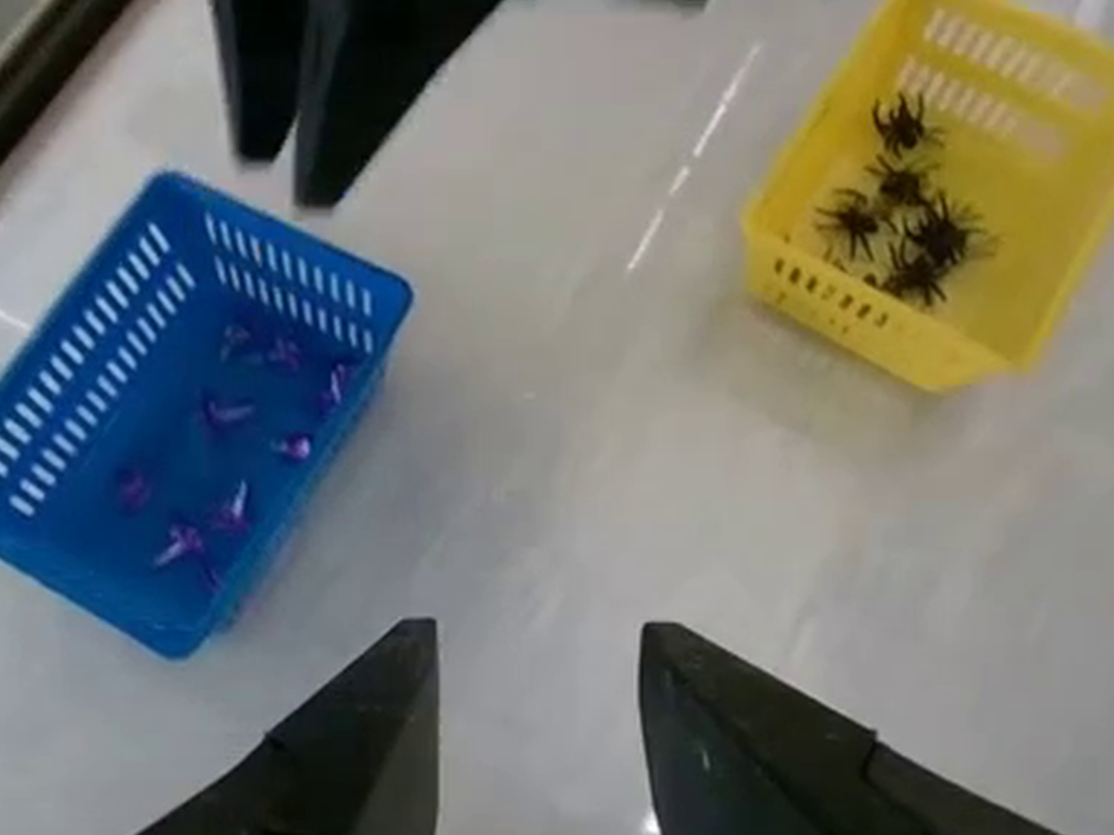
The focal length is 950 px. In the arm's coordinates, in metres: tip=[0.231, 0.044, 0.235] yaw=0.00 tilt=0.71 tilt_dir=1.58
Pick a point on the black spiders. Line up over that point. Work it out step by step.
Black spiders: pixel (938, 231)
Where the gripper would land: (493, 791)
Gap right in the image ≈ 0.190 m
Gap up in the image ≈ 0.224 m
Image right, in the arm's axes = (cos(yaw), sin(yaw)) = (cos(0.00), sin(0.00)) = (1.000, 0.000)
Image up, in the arm's axes = (-sin(yaw), cos(yaw)) = (0.000, 1.000)
Move = gap right * image right + gap up * image up = 0.190 * (1.000, 0.000) + 0.224 * (0.000, 1.000) = (0.190, 0.224) m
Target = tip + move = (0.231, 0.044) + (0.190, 0.224) = (0.421, 0.268) m
Length of the move = sqrt(0.190^2 + 0.224^2) = 0.294 m
Lined up before moving (within 0.02 m)? 0.294 >= 0.02, so no
